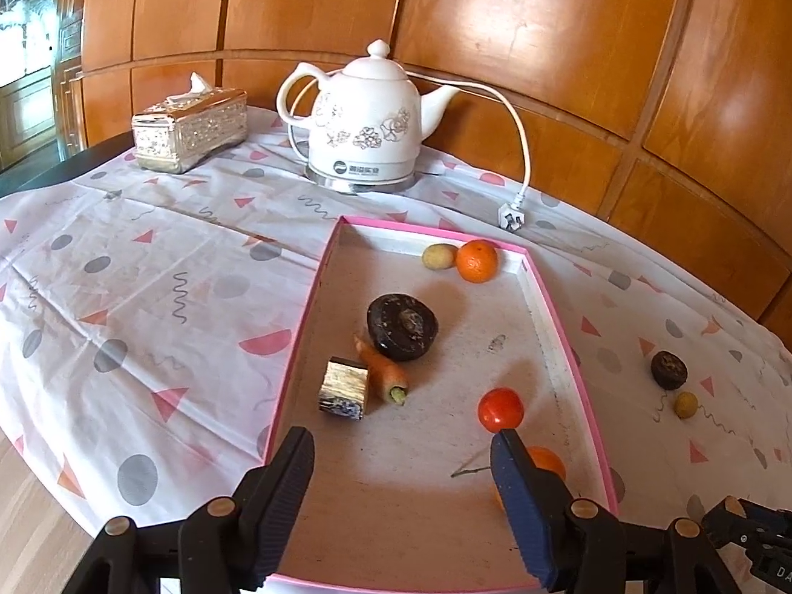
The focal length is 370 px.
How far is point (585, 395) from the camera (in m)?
0.225
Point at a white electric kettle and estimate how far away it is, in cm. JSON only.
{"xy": [368, 123], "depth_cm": 38.1}
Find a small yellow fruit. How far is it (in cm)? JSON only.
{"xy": [439, 257], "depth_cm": 32.8}
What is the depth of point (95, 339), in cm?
21.6
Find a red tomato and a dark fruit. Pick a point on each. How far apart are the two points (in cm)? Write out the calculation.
Red tomato: at (500, 407), depth ≈ 21.4 cm
Dark fruit: at (402, 326), depth ≈ 24.2 cm
Offset in the image plane ≈ 7.6 cm
Depth offset = 24.2 − 21.4 = 2.8 cm
Straight-line distance = √(offset in the image plane² + depth offset²) = √(7.6² + 2.8²) = 8.1 cm
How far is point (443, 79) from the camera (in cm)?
45.5
